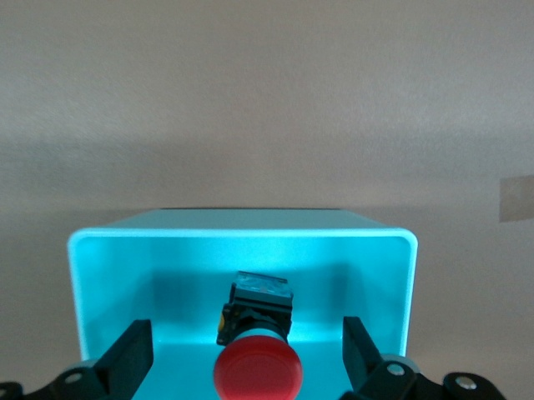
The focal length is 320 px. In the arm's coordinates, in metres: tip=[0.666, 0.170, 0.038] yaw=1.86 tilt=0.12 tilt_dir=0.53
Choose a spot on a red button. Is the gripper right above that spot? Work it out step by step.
Red button: at (259, 367)
Spot straight below the gripper: (249, 325)
Offset right in the picture ≈ 0.005 m
Offset up in the picture ≈ 0.003 m
Picture right, in the arm's axes = (cos(yaw), sin(yaw)) = (cos(1.86), sin(1.86)) = (-0.285, 0.958)
Picture up, in the arm's axes = (-sin(yaw), cos(yaw)) = (-0.958, -0.285)
Move = offset right · picture right + offset up · picture up = 0.005 · (-0.285, 0.958) + 0.003 · (-0.958, -0.285) = (-0.004, 0.004) m
Goal = tip + move = (0.666, 0.170) + (-0.004, 0.004) = (0.662, 0.174) m
Distance to move = √((-0.004)² + 0.004²) = 0.006 m
Lined up (within 0.02 m)? 0.006 < 0.02, so yes
